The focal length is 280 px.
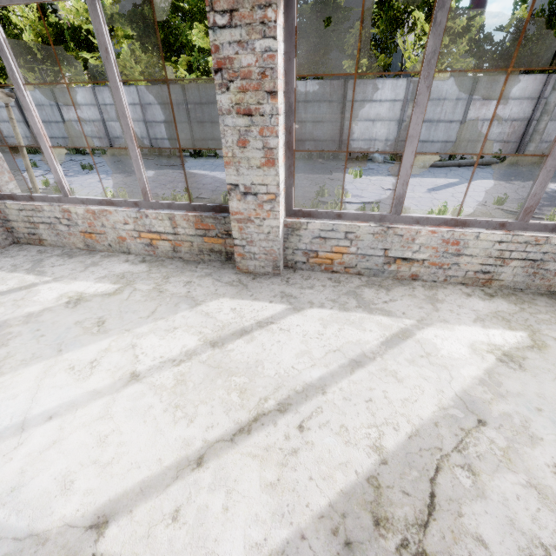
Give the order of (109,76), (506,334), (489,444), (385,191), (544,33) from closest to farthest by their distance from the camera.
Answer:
(489,444), (506,334), (109,76), (385,191), (544,33)

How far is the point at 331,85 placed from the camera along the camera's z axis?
14.6 metres

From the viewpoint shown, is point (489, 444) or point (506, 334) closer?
point (489, 444)

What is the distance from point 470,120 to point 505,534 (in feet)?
59.0

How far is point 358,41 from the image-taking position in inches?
680

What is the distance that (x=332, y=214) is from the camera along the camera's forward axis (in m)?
3.36

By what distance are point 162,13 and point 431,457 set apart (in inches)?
918

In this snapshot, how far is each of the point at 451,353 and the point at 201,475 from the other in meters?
2.26

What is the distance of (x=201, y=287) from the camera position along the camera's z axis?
11.3 ft

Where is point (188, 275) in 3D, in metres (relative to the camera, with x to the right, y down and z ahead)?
(-1.18, -0.03, 3.68)

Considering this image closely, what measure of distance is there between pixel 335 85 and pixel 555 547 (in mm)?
17448

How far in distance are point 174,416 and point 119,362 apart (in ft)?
2.70

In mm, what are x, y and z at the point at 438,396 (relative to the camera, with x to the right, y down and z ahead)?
(1250, 925, 2168)

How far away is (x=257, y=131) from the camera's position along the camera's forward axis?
274 centimetres

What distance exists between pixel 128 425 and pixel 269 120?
2841 mm

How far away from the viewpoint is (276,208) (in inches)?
123

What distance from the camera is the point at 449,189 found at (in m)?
10.7

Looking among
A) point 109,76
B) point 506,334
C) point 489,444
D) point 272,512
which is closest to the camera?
point 272,512

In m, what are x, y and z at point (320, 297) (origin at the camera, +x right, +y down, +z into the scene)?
(0.49, 0.23, 3.24)

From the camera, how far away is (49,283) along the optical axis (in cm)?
358

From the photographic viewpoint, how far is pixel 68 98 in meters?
17.7

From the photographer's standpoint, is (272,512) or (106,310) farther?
(106,310)
